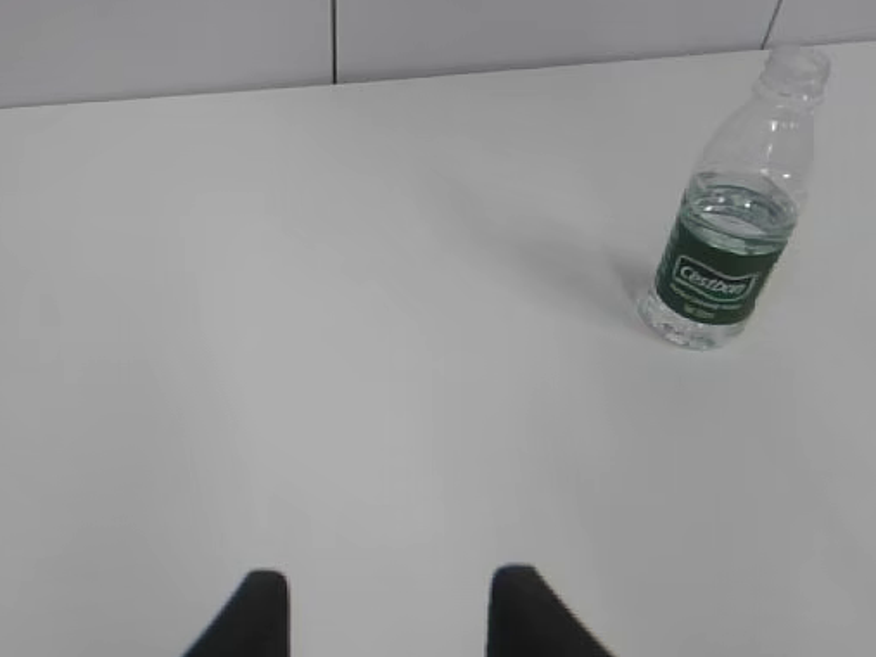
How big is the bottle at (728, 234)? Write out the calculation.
Physical span ~ 16.2 cm
Opposite edges: (681, 344), (808, 49)
Span in the image = sqrt((808 - 681)**2 + (344 - 49)**2) = 321 px
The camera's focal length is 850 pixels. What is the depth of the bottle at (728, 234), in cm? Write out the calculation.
Depth = focal length * physical span / span in the image = 850 * 16.2 / 321 = 42.9 cm
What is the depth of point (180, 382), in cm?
46.6
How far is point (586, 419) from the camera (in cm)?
45.2
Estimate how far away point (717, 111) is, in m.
0.67
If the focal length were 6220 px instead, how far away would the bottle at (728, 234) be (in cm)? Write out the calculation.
Depth = focal length * physical span / span in the image = 6220 * 16.2 / 321 = 313.9 cm
